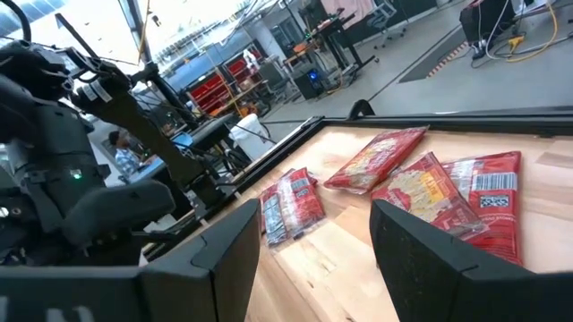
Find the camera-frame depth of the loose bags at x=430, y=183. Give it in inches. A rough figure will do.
Roughly 13 inches.
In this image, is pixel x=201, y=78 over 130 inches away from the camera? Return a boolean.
True
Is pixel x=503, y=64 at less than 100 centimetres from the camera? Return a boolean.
False
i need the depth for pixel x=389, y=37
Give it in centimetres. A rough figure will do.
Roughly 477 centimetres.
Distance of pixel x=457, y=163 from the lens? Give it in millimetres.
Roughly 355 millimetres.
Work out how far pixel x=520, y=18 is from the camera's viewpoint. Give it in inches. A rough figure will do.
Roughly 109 inches.
